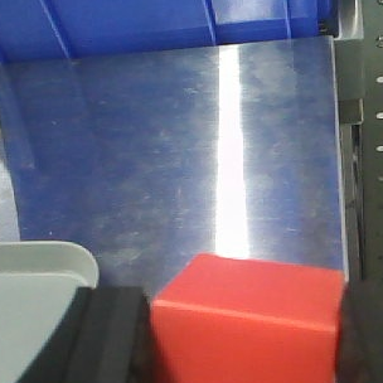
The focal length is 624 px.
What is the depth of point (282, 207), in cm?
36.9
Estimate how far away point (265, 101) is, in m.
0.454
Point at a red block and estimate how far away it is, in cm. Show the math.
Position in the image: (243, 344)
Edges: (157, 363), (332, 380)
Apparent span = √((332 - 157)² + (380 - 363)²) = 176 px
True span ≈ 3.0 cm
Depth = focal length · true span / apparent span = 624 · 3.0 / 176 = 10.6 cm
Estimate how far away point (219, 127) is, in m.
0.439
